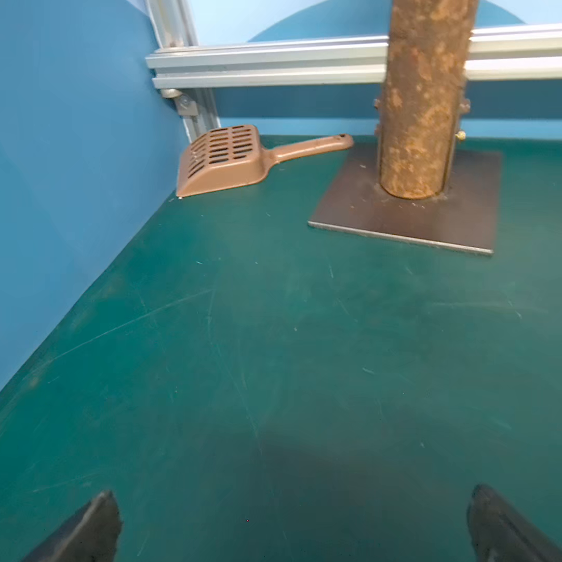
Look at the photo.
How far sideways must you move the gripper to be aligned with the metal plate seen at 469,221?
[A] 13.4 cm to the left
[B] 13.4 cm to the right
[B] 13.4 cm to the right
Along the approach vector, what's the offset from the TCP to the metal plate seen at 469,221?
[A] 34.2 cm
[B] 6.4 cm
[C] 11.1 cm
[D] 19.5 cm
[D] 19.5 cm
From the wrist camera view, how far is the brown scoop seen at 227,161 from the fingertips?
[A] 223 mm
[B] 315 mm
[B] 315 mm
